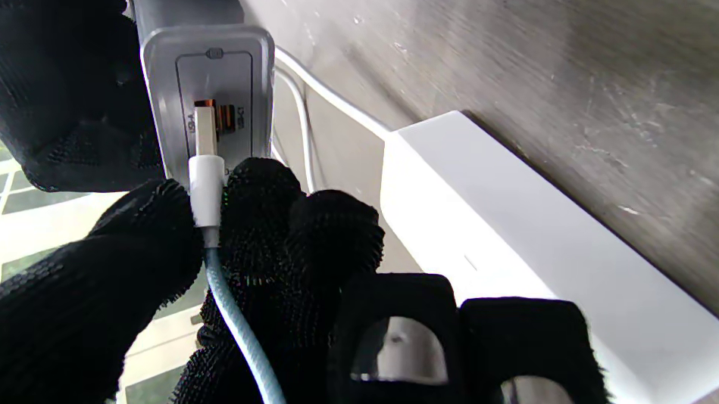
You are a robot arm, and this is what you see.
nearest pick (the white power strip near (544, 245), the surface at (433, 1)): the white power strip near (544, 245)
nearest pick (the surface at (620, 298), the USB port near (227, 119)): the surface at (620, 298)
nearest pick (the surface at (461, 31), the surface at (163, 85)): the surface at (163, 85)
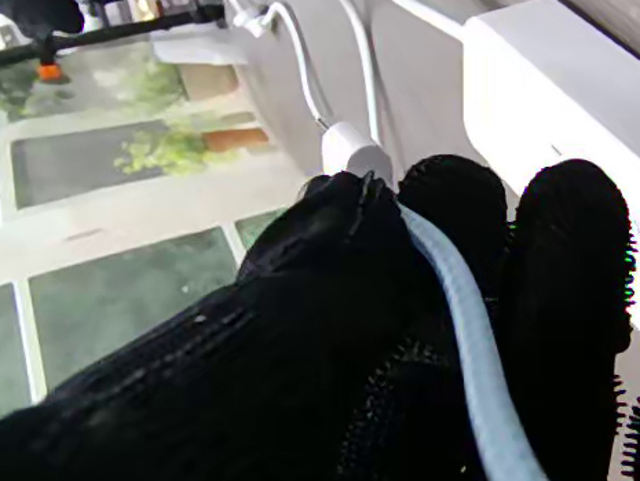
nearest pick (the surface at (370, 94), the surface at (439, 128)): the surface at (439, 128)
nearest pick (the surface at (77, 171), the surface at (326, 37)): the surface at (326, 37)
nearest pick (the surface at (518, 157), the surface at (231, 203)): the surface at (518, 157)
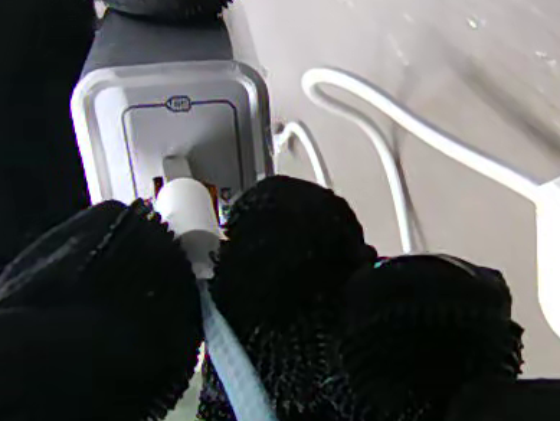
nearest pick (the surface at (294, 154), the surface at (446, 33)): the surface at (446, 33)
nearest pick (the surface at (117, 284), the surface at (392, 167)): the surface at (117, 284)
